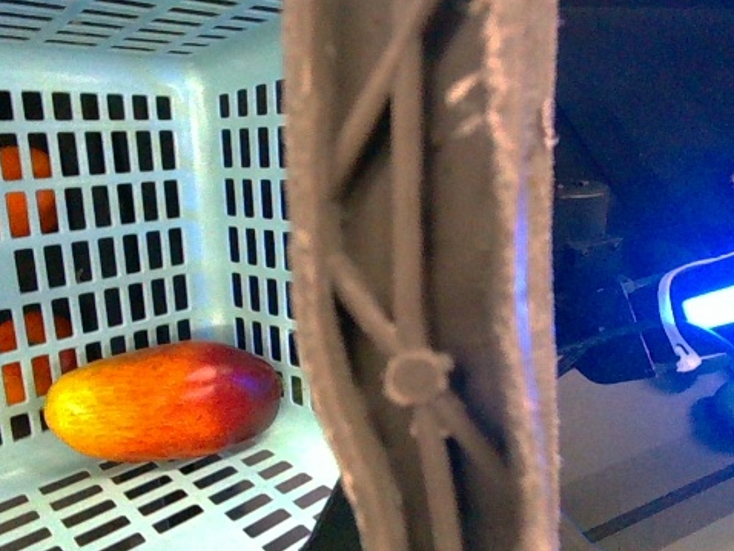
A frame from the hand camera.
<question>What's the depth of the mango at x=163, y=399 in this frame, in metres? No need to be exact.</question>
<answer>0.29 metres, roughly.</answer>
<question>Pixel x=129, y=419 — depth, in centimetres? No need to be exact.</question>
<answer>Looks like 29 centimetres.</answer>
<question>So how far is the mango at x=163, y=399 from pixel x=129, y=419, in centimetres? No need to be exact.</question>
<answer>Somewhere around 2 centimetres.</answer>
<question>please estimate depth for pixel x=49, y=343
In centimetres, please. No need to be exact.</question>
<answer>Estimated at 30 centimetres.</answer>
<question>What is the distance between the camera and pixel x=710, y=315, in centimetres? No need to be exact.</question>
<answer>33 centimetres.</answer>
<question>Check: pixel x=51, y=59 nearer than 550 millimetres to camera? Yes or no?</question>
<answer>yes</answer>
